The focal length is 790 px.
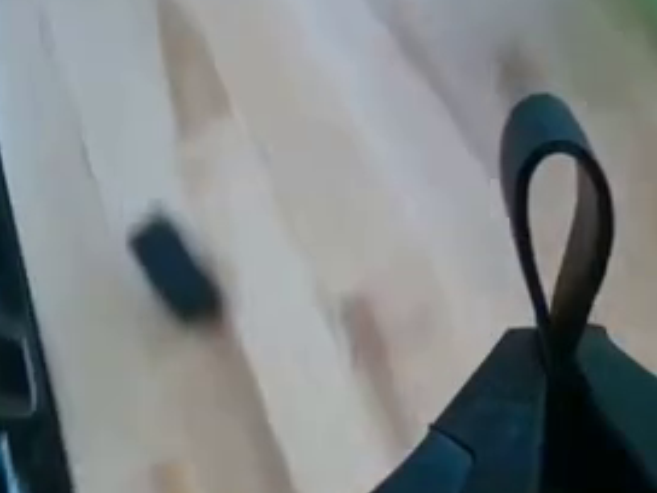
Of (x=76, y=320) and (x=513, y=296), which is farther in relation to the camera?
(x=76, y=320)

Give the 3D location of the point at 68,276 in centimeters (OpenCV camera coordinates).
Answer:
(-12.0, 1.4, 40.6)

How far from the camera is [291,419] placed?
31.7 cm

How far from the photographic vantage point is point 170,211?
1.272 feet

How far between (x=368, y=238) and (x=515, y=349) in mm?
236

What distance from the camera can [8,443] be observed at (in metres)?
0.368

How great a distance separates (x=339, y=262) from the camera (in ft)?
1.080

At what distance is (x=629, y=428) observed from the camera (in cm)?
7.0

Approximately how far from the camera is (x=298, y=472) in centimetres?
30.7

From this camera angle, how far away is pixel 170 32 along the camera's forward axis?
432 millimetres

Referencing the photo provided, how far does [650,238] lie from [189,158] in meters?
0.223

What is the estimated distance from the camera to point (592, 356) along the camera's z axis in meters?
0.089

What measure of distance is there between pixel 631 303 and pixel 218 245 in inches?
7.31

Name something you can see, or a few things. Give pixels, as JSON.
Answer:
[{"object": "black band", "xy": [559, 240]}]

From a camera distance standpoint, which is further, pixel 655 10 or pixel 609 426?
pixel 655 10

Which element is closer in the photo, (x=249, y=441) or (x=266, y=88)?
(x=249, y=441)

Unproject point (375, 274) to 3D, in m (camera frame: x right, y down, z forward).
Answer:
(0.020, 0.011, 0.319)

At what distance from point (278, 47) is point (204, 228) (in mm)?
95
